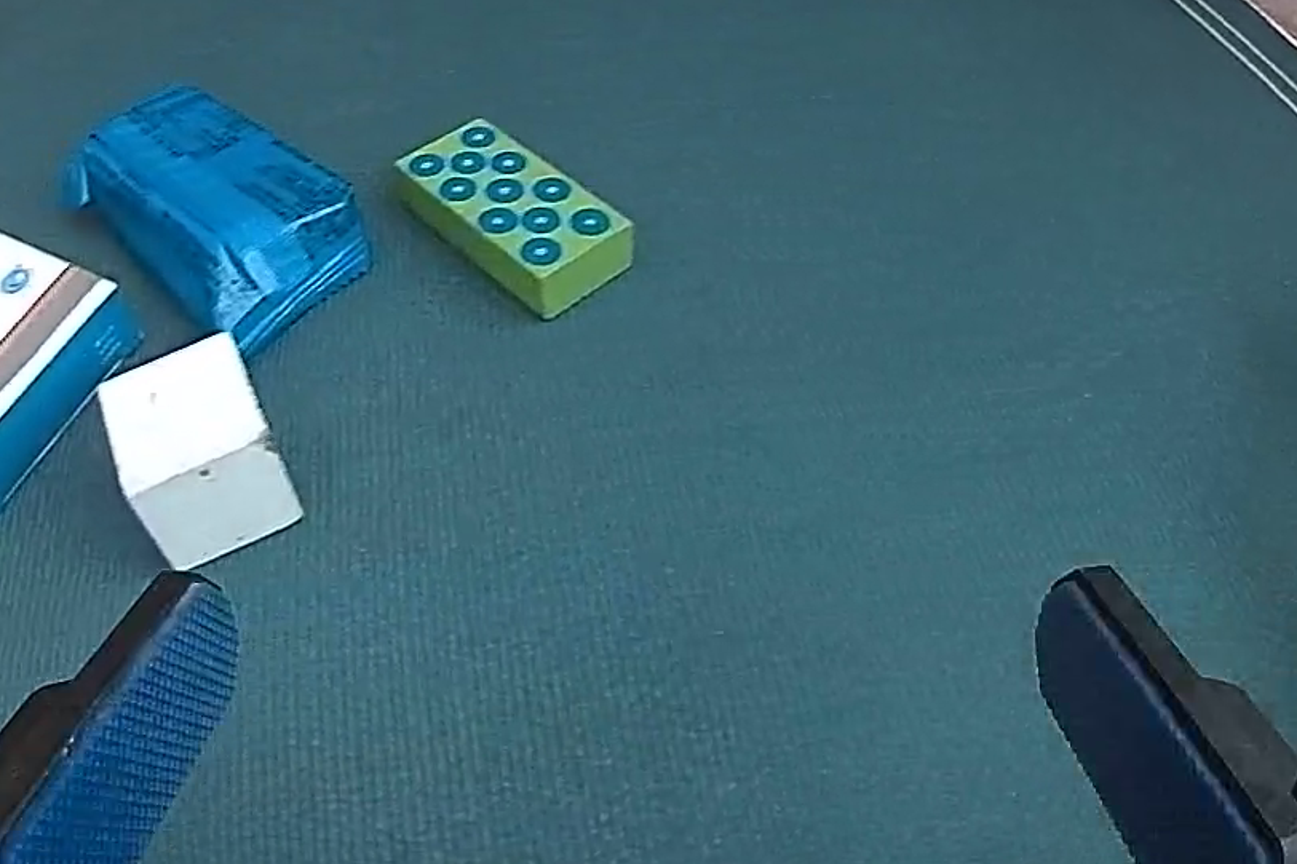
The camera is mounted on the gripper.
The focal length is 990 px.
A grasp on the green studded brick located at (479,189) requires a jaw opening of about 3.1 cm.
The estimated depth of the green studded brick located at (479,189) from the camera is 24.1 cm.
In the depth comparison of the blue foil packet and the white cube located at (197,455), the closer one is the white cube.
